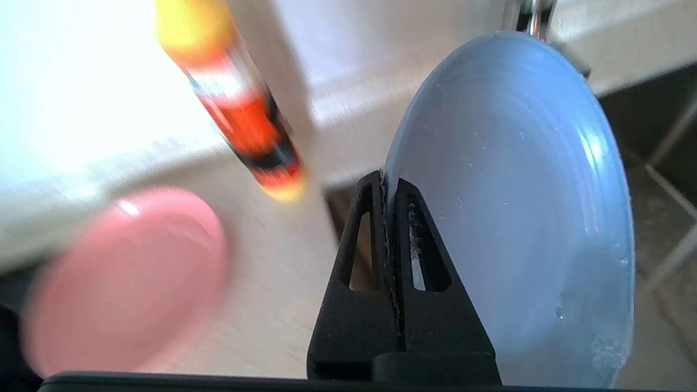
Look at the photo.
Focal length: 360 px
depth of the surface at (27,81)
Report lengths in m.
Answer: 0.351 metres
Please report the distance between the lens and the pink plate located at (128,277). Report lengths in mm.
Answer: 375 millimetres
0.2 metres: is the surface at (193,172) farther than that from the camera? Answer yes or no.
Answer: yes
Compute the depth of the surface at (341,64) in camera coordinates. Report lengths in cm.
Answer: 42.4 centimetres
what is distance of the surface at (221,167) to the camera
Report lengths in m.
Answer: 0.451 metres
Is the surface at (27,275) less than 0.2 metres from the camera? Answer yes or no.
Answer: no
